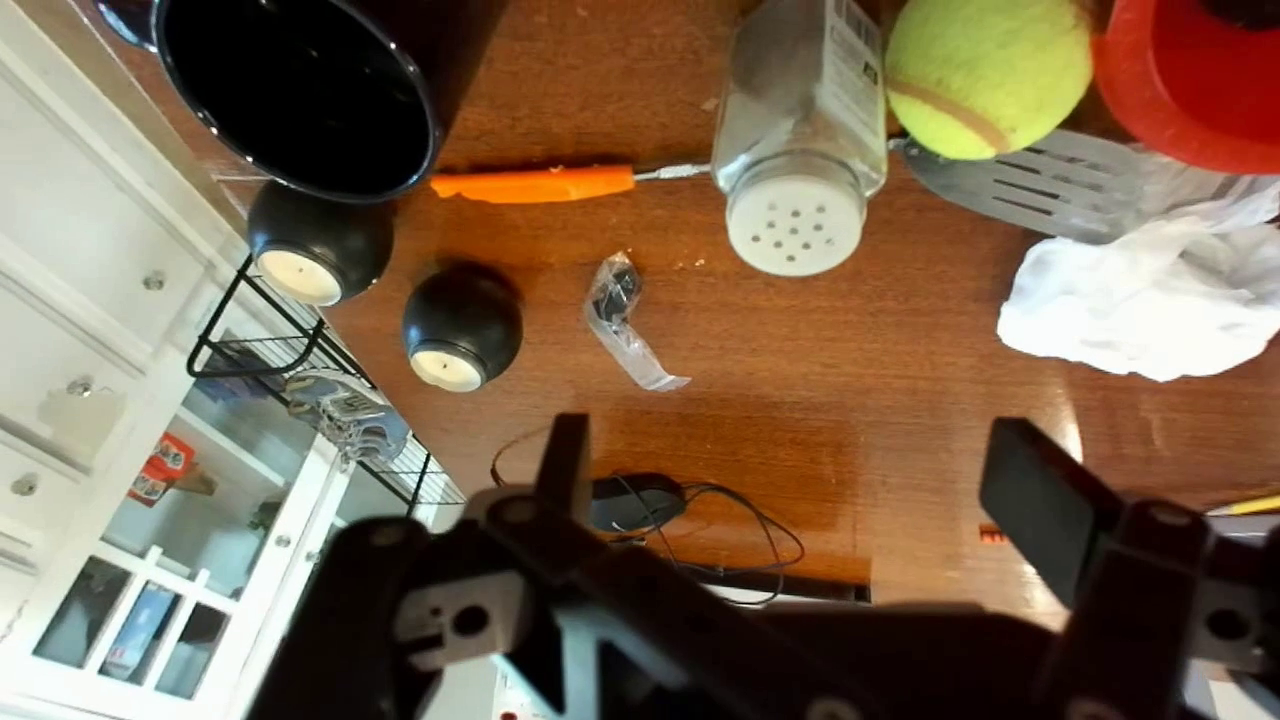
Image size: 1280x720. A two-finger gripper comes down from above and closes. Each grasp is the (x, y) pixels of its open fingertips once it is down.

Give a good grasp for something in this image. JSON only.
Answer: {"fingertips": [[389, 295], [538, 348]]}

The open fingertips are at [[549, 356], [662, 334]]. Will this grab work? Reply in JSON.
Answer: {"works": false, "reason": "finger_hits_object"}

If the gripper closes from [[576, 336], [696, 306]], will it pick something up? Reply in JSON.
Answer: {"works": true}

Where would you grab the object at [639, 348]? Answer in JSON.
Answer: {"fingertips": [[577, 327], [683, 305]]}

